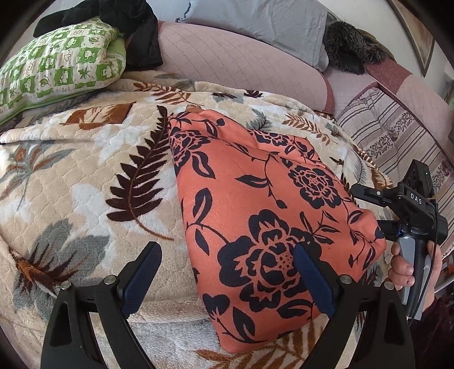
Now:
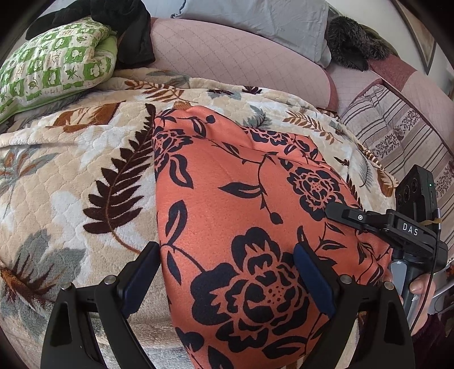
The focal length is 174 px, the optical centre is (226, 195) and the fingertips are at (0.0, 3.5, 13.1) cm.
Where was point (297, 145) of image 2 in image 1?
[296, 146]
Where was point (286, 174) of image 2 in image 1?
[287, 171]
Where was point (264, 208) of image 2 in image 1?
[271, 196]
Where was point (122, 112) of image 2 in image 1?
[136, 112]
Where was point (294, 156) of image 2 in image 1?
[294, 156]
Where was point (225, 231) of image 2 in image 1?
[243, 212]
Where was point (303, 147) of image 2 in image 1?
[301, 148]
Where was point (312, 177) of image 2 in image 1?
[309, 173]
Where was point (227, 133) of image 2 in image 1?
[235, 134]
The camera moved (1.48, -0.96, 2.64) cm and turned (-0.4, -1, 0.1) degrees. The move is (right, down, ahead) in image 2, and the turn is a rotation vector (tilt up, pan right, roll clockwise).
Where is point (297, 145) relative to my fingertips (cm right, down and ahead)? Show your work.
In image 1: (296, 146)
Lens distortion: small
With the camera's turn undone = (296, 146) rotated by (0.4, 1, -0.1) degrees = (300, 144)
Shift in x = 300 - 297 = 3 px, too small to triangulate
Estimated depth ≈ 22.4 cm
Right of the camera ≈ 10.1 cm
Down from the camera ≈ -7.1 cm
From the fingertips = (right, down, depth) - fingertips = (10.1, -7.1, 22.4) - (0.0, 3.5, 13.1) = (10.1, -10.6, 9.3) cm
Between the fingers? no
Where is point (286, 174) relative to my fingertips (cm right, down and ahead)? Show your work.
In image 1: (287, 171)
Lens distortion: small
With the camera's turn undone = (287, 171) rotated by (0.4, 1, -0.1) degrees = (290, 169)
Shift in y = 169 - 174 = -5 px, too small to triangulate
Estimated depth ≈ 15.9 cm
Right of the camera ≈ 5.8 cm
Down from the camera ≈ -2.0 cm
From the fingertips = (right, down, depth) - fingertips = (5.8, -2.0, 15.9) - (0.0, 3.5, 13.1) = (5.8, -5.5, 2.8) cm
Between the fingers? no
